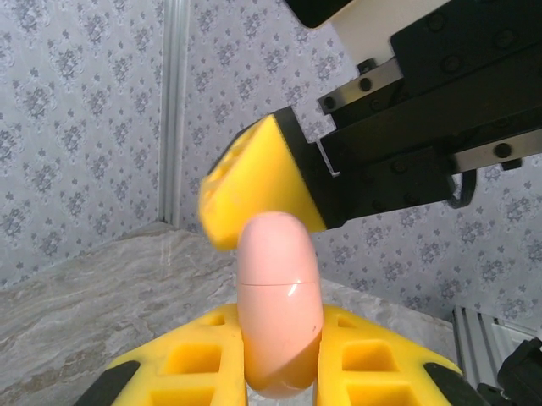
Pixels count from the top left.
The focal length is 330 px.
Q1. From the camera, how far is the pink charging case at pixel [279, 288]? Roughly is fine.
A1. ~7 cm

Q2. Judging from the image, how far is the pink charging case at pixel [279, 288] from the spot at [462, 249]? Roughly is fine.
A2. ~70 cm

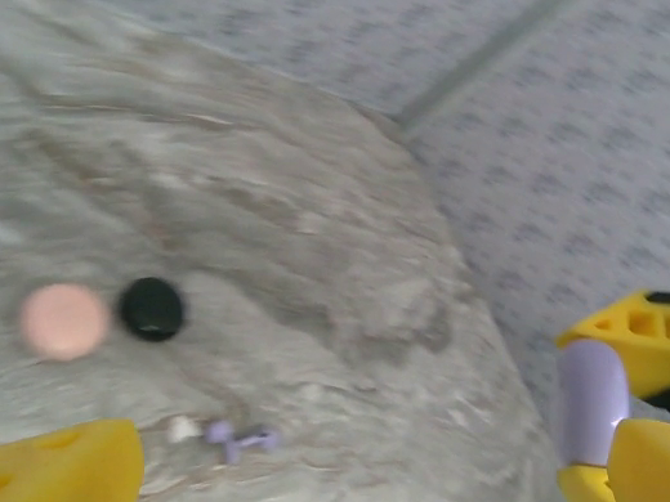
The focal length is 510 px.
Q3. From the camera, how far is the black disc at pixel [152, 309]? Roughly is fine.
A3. ~36 cm

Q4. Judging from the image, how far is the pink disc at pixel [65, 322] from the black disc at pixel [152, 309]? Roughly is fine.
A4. ~6 cm

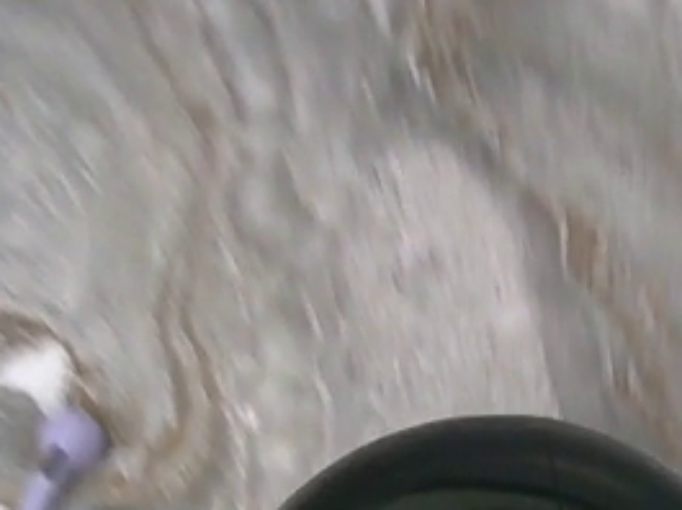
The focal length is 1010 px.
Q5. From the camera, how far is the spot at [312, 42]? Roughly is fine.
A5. ~33 cm

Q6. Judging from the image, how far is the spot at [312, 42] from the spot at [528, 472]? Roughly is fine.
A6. ~27 cm

